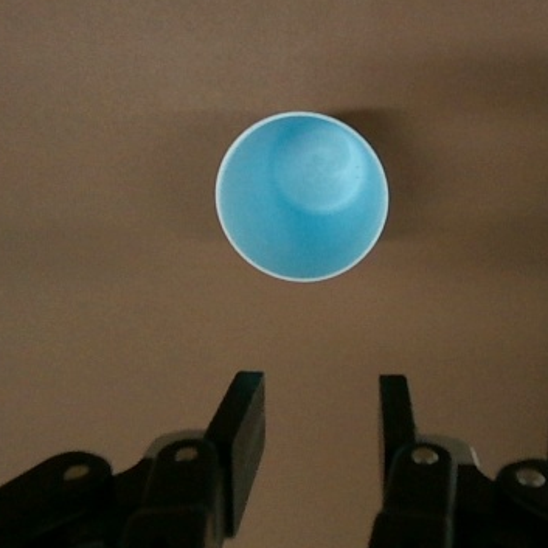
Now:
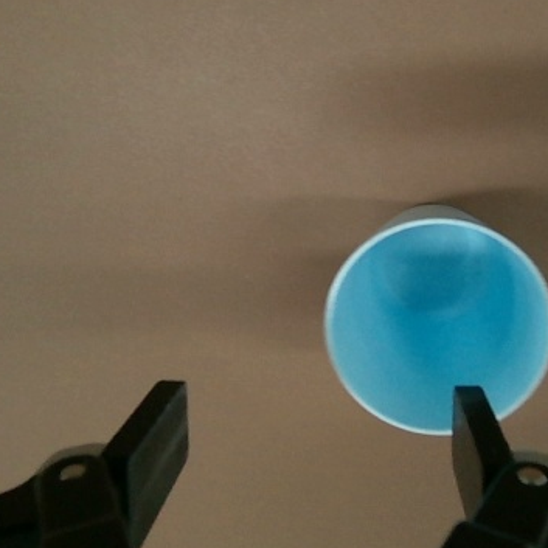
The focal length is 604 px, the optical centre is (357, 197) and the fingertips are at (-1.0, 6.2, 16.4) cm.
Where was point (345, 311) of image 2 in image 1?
[234, 184]
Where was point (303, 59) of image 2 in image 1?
out of view
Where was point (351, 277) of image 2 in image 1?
[239, 153]
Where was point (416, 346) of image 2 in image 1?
[291, 226]
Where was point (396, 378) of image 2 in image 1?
[276, 245]
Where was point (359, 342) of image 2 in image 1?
[245, 212]
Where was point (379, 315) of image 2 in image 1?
[262, 194]
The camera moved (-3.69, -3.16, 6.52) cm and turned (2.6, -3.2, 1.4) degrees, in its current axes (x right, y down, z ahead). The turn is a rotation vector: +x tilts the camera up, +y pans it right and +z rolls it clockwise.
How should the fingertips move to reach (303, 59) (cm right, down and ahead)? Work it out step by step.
Same point in image 1: out of view, so can't triangulate
Depth ≈ 27.2 cm
Right of the camera = (x - centre x) · depth / focal length = (303 - 357) · 27.2 / 604 = -2.4 cm
Down from the camera = (y - centre y) · depth / focal length = (59 - 197) · 27.2 / 604 = -6.2 cm
From the fingertips = (right, down, depth) - fingertips = (-2.4, -6.2, 27.2) - (-1.0, 6.2, 16.4) = (-1.4, -12.4, 10.8) cm
Between the fingers? no
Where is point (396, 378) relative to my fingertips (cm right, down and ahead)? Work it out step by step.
Same point in image 1: (276, 245)
Lens distortion: small
With the camera's turn undone = (276, 245) rotated by (-2.6, 3.2, -1.4) degrees = (311, 274)
Disparity in y = 274 - 378 = -104 px
Pixels from centre = 274 - 197 = 77 px
Depth = (focal length · move down - pixels from centre · move ahead) / disparity = (604 · (-3.16) - 77 · 6.52) / (-104) = (-1908.64 - 502.04) / (-104) = -2410.68 / (-104) = 23.2 cm
Right of the camera = (x - centre x) · depth / focal length = (396 - 357) · 23.2 / 604 = 1.5 cm
Down from the camera = (y - centre y) · depth / focal length = (378 - 197) · 23.2 / 604 = 7.0 cm
From the fingertips = (right, down, depth) - fingertips = (1.5, 7.0, 23.2) - (-1.0, 6.2, 16.4) = (2.5, 0.8, 6.8) cm
Between the fingers? no
